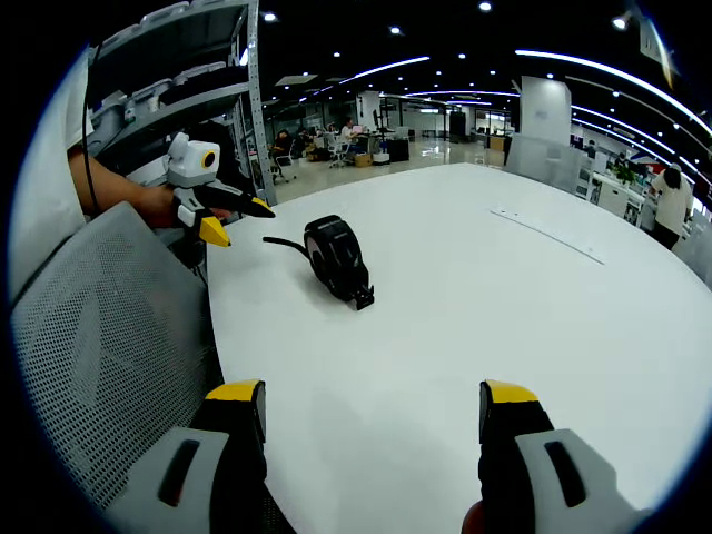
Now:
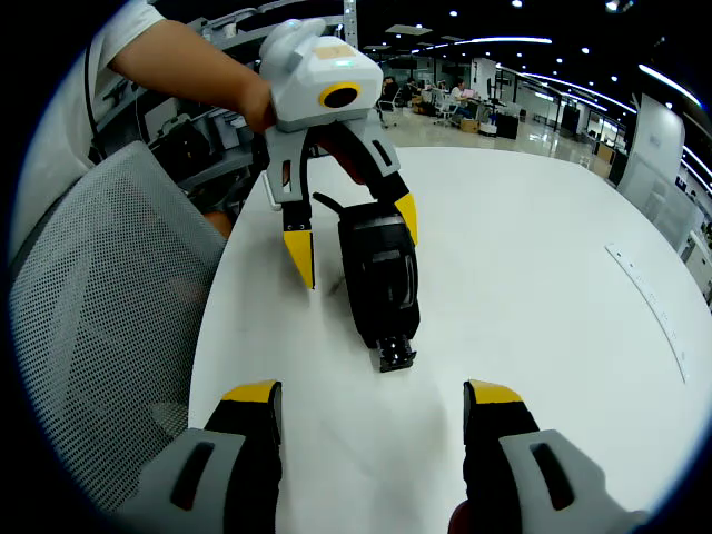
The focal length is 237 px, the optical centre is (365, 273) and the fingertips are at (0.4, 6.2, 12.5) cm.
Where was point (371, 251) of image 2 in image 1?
[331, 236]
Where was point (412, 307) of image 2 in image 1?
[361, 266]
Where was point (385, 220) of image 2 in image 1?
[333, 222]
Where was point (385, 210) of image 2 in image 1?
[331, 218]
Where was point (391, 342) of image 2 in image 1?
[355, 287]
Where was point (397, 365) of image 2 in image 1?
[365, 302]
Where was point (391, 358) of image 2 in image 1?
[359, 298]
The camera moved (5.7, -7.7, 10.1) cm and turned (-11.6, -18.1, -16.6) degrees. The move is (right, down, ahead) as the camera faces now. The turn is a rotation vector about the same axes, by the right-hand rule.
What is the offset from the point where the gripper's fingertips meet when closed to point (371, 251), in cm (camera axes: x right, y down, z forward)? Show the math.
Match in image 1: (331, 236)
Lens distortion: small
Without the rotation = (331, 236) rotated by (11.6, 18.1, 16.6) degrees = (426, 186)
Shift in y = 186 − 251 = -65 px
Pixels from centre = 186 − 273 = -87 px
Depth = (focal length × move down − pixels from centre × move ahead) / shift = (237 × (-7.7) − (-87) × 10.1) / (-65) = (-1824.9 − (-878.7)) / (-65) = -946.2 / (-65) = 14.6 cm
Right of the camera = (x − centre x) × depth / focal length = (371 − 365) × 14.6 / 237 = 0.4 cm
Down from the camera = (y − centre y) × depth / focal length = (251 − 273) × 14.6 / 237 = -1.4 cm
Offset = (right, down, depth) − fingertips = (0.4, -1.4, 14.6) − (0.4, 6.2, 12.5) = (0.0, -7.6, 2.1) cm
Is that point where the fingertips would close? no
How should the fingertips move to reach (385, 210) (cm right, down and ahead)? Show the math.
Match in image 1: (331, 218)
Lens distortion: small
Without the rotation = (331, 218) rotated by (11.6, 18.1, 16.6) degrees = (432, 166)
Shift in x = 432 − 385 = 47 px
Pixels from centre = 432 − 365 = 67 px
Depth = (focal length × move right − pixels from centre × move ahead) / shift = (237 × 5.7 − 67 × 10.1) / 47 = (1350.9 − 676.7) / 47 = 674.2 / 47 = 14.3 cm
Right of the camera = (x − centre x) × depth / focal length = (385 − 365) × 14.3 / 237 = 1.2 cm
Down from the camera = (y − centre y) × depth / focal length = (210 − 273) × 14.3 / 237 = -3.8 cm
Offset = (right, down, depth) − fingertips = (1.2, -3.8, 14.3) − (0.4, 6.2, 12.5) = (0.8, -10.0, 1.8) cm
Is that point where the fingertips would close? no
